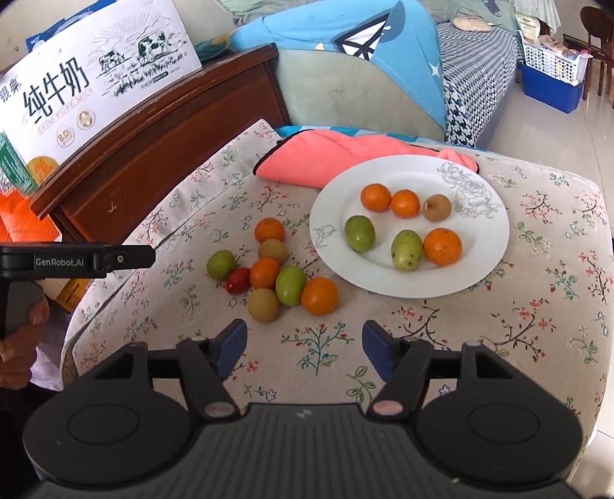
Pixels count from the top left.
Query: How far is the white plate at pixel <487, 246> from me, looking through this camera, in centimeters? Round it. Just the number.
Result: 22
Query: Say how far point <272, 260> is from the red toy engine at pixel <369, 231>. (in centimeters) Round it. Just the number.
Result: Not in view
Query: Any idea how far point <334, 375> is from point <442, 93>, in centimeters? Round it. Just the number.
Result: 41
